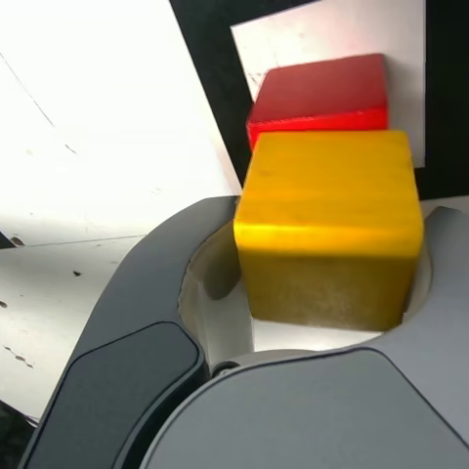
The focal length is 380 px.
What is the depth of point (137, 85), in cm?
15.3
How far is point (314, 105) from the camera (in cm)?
11.1
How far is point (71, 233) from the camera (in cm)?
23.1
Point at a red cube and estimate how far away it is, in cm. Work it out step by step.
Pixel: (331, 95)
Endpoints: (252, 109), (385, 90)
Apparent size = √((385 - 252)² + (109 - 90)²) = 134 px
Real size ≈ 3.9 cm
Distance from the camera = focal length · real size / apparent size = 380 · 3.9 / 134 = 11.1 cm
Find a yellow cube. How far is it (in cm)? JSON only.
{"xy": [328, 224], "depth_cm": 8.1}
